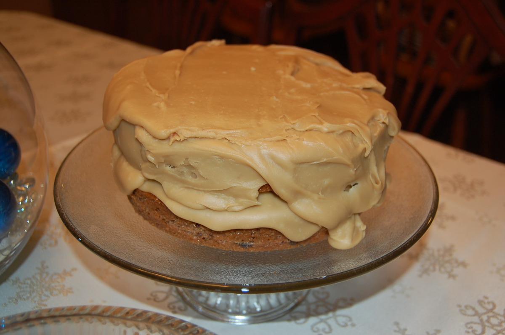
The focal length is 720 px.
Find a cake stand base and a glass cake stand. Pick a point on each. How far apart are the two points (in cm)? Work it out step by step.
Cake stand base: pixel (242, 304), depth ~ 61.7 cm
Glass cake stand: pixel (235, 270), depth ~ 54.7 cm
Gap in the image plane ~ 3.9 cm
Depth gap = 61.7 - 54.7 = 7.0 cm
Distance = sqrt(gap in the image plane**2 + depth gap**2) = sqrt(3.9**2 + 7.0**2) = 8.0 cm
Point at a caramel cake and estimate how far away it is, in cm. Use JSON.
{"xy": [250, 145], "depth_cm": 54.3}
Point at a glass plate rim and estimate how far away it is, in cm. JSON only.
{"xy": [253, 287], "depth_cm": 51.7}
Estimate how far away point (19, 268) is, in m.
0.637
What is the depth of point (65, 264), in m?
0.648
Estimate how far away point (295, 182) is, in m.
0.551
